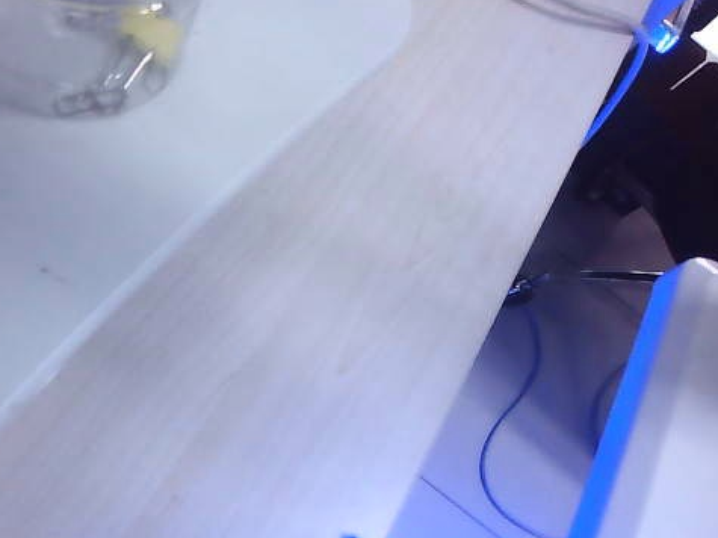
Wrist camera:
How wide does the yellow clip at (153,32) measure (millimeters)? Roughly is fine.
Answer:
26 mm
